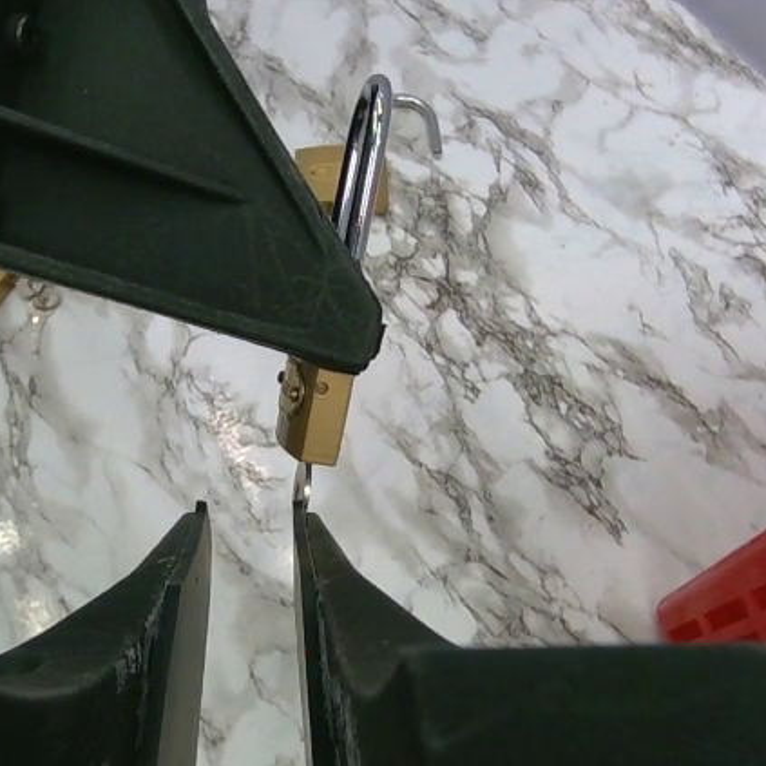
<question>How much is the width of the brass padlock at pixel [314, 392]? Use centimetres. Just the number.</question>
<answer>1.4</answer>
